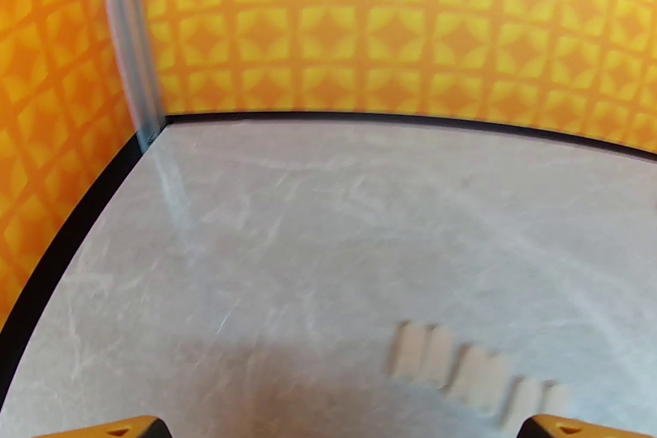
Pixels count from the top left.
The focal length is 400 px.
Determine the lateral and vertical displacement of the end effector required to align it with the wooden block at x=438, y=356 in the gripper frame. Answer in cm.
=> 7.3 right, 8.5 down
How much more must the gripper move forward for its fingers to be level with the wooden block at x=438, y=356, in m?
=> 0.111
